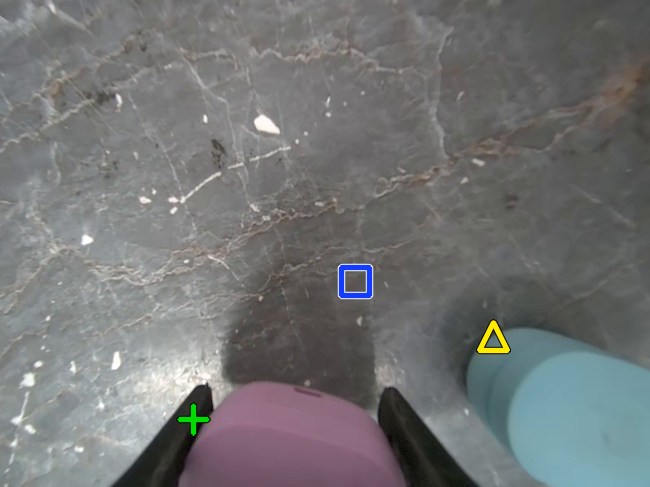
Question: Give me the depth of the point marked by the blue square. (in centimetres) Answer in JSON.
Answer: {"value_cm": 10.4}

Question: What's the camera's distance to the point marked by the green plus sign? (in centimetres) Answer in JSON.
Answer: {"value_cm": 7.0}

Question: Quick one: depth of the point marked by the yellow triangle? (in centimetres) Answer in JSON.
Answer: {"value_cm": 10.5}

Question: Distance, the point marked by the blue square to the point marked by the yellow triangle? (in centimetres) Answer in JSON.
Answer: {"value_cm": 5.2}

